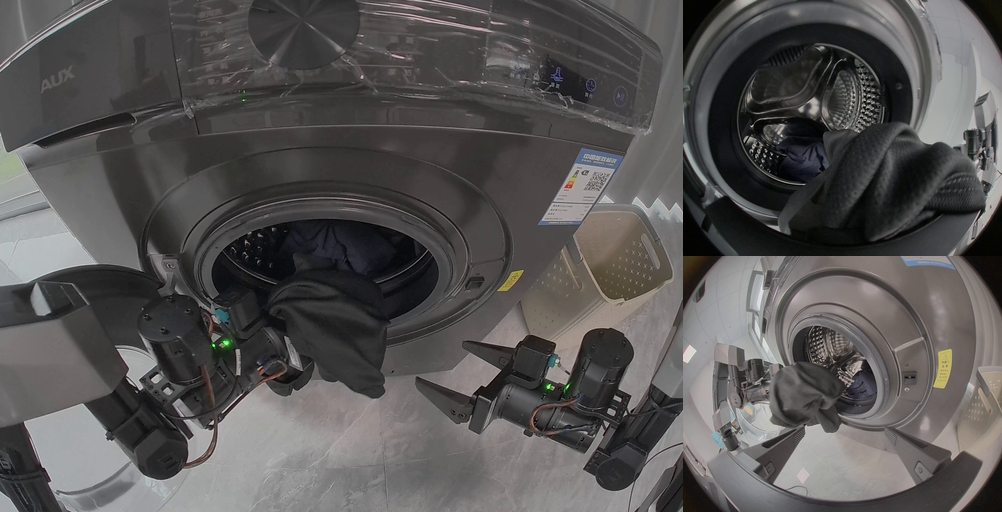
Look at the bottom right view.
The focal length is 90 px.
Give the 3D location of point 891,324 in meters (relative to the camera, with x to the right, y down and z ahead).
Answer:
(0.057, -0.070, 0.081)

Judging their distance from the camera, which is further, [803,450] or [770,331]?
[803,450]

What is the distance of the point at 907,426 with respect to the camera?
0.162m

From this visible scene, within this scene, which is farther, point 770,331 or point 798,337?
point 770,331

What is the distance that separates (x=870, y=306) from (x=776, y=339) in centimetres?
31.3

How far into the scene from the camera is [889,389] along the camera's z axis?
0.138m

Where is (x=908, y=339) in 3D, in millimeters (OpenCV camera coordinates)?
(78, -53, 80)

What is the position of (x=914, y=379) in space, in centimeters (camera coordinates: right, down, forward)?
(10.3, -0.6, 10.4)

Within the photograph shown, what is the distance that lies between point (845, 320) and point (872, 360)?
69mm

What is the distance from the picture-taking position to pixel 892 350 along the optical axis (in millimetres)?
101

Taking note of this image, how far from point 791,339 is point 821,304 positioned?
13.7cm

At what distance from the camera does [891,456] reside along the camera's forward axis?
1.071 ft

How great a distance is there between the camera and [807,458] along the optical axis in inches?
18.86

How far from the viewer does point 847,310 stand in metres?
0.097

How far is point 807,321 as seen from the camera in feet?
0.437

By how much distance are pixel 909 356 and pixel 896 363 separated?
0.073 ft

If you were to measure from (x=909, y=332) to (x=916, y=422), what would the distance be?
0.174 m

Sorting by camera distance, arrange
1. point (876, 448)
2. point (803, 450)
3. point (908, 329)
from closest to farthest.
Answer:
1. point (908, 329)
2. point (876, 448)
3. point (803, 450)

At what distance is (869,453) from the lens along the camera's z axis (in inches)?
15.43

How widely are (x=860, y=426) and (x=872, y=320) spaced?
0.325 m

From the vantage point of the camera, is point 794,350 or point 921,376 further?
point 794,350

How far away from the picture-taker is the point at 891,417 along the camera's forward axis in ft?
0.598

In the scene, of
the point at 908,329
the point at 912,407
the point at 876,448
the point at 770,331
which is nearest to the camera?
the point at 908,329
